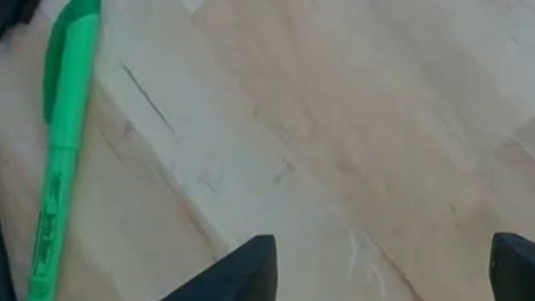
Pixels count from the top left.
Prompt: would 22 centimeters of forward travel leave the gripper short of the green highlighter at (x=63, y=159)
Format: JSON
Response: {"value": false}

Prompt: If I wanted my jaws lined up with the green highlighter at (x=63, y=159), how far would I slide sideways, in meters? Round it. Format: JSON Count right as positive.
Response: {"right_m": -0.12}

